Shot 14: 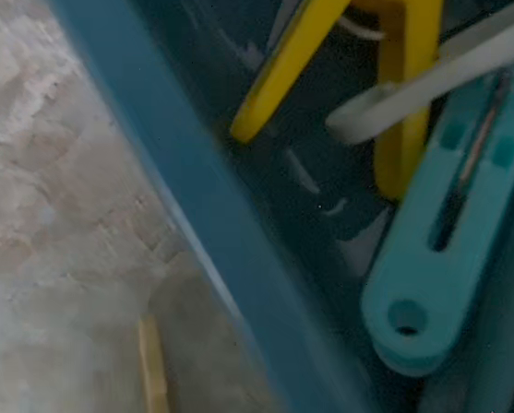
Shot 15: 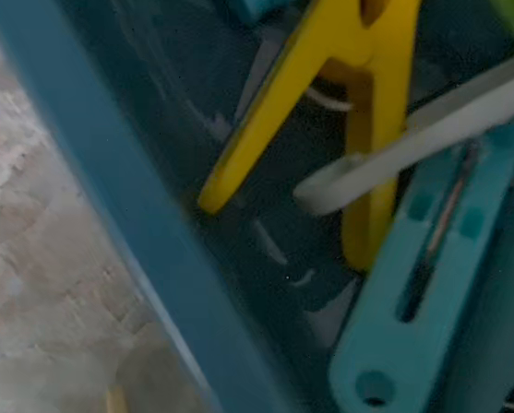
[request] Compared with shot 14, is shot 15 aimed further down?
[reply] no
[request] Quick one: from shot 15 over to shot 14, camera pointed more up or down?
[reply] down
